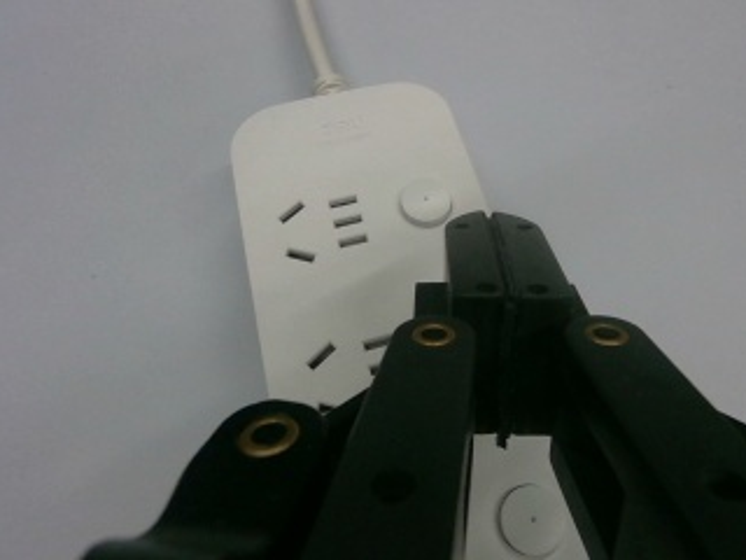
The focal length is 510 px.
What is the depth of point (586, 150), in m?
0.20
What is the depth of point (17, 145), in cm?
18.3
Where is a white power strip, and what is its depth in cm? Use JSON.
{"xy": [332, 246], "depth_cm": 13.5}
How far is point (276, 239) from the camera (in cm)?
13.5
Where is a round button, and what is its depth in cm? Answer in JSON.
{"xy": [425, 201], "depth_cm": 13.9}
